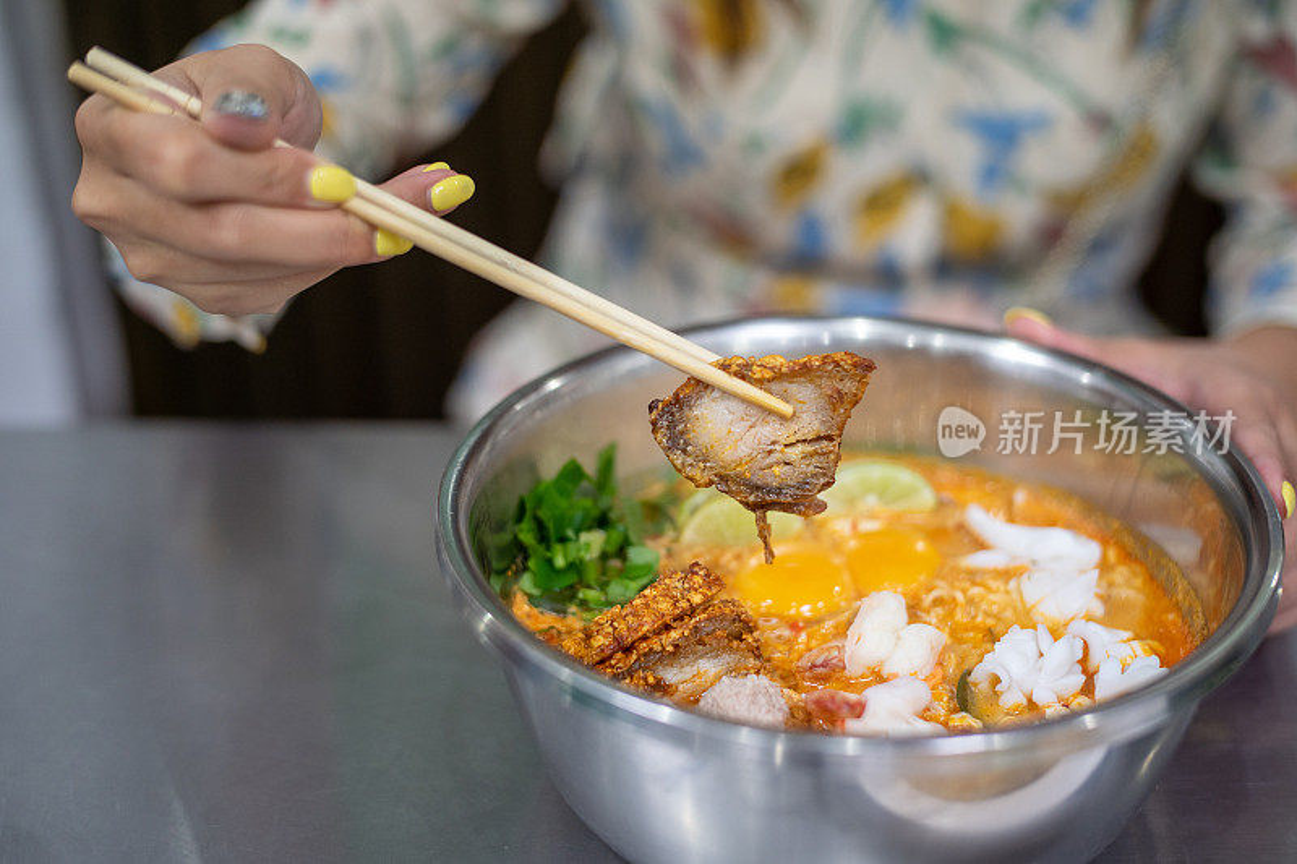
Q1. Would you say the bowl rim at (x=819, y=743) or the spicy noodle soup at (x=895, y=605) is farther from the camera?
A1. the spicy noodle soup

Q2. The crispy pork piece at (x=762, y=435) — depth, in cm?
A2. approximately 50.3 centimetres

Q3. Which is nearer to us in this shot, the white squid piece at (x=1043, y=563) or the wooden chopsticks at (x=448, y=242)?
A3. the wooden chopsticks

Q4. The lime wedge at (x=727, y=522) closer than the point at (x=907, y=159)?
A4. yep

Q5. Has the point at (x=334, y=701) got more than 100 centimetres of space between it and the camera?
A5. nope

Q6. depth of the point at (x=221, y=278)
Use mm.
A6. approximately 475 millimetres

